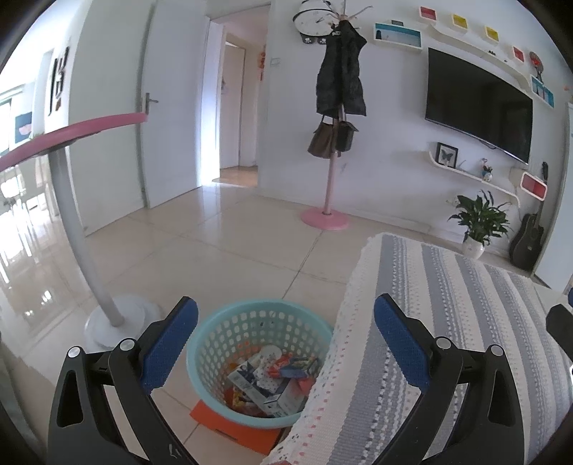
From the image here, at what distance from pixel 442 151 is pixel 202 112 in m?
2.293

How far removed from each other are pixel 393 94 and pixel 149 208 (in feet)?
7.216

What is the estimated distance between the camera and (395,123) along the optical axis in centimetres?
134.0

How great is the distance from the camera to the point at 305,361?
1.290 feet

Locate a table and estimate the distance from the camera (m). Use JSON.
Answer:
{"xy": [448, 322], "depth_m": 0.304}

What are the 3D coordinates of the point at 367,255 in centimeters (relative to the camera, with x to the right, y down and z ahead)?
(20.1, 4.7, 51.8)

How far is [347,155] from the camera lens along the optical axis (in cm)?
159.7

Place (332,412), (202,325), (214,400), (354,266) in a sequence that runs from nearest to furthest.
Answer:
(332,412) < (214,400) < (202,325) < (354,266)

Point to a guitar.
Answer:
[526,240]

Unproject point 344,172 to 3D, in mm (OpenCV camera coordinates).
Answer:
(461, -510, 1666)

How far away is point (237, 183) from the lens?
244.2cm

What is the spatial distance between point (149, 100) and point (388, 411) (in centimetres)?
210.8

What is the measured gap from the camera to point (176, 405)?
17.13 inches

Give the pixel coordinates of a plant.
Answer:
[478,222]

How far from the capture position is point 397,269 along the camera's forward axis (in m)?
0.448

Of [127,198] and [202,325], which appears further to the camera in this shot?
[127,198]

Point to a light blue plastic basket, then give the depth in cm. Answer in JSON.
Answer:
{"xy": [215, 336], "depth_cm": 38.9}

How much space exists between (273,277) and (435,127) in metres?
1.553

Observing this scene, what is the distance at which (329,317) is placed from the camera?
82.0 centimetres

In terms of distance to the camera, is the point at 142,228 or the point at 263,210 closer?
the point at 142,228

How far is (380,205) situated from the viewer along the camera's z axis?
64.97 inches

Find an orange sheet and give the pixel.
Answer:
(236, 427)

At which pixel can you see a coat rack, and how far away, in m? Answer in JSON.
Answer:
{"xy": [331, 150], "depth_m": 1.368}
